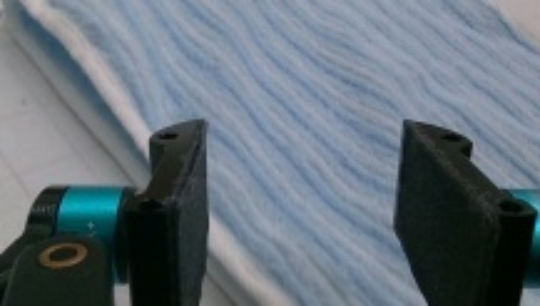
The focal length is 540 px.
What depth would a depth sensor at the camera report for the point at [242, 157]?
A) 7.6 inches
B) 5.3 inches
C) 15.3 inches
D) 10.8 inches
A
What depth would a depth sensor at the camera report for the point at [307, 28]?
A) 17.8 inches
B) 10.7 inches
B
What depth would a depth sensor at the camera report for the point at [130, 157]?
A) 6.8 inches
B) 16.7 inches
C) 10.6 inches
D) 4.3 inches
A
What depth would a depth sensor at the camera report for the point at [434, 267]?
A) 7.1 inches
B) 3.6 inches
B
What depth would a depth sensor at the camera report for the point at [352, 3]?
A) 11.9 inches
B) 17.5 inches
A
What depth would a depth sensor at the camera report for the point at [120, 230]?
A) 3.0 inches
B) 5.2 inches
A
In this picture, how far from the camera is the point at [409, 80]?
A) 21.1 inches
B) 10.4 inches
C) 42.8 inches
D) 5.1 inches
B
